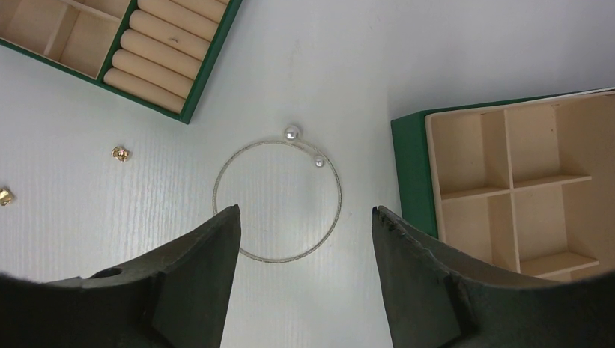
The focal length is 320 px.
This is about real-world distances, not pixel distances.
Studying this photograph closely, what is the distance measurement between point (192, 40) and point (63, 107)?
4.71 inches

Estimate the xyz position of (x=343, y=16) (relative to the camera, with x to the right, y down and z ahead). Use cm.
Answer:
(3.2, -14.1, 28.8)

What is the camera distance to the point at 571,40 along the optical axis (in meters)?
0.317

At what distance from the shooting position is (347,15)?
0.289 metres

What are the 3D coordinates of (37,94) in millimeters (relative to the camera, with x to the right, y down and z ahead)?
(-217, -64, 259)

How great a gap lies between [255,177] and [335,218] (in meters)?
0.080

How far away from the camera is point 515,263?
279 mm

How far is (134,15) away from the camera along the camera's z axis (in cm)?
24.6

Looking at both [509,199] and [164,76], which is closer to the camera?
[164,76]

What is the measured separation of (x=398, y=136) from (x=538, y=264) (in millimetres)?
182

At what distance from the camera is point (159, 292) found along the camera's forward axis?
0.224 ft

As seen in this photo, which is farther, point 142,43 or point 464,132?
point 464,132

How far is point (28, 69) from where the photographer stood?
0.846ft

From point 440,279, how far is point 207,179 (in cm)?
23.7

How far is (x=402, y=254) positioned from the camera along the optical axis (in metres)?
0.100

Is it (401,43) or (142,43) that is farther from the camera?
(401,43)

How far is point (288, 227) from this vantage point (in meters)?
0.288

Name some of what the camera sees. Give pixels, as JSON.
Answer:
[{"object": "thin silvery hoop", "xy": [339, 195]}]
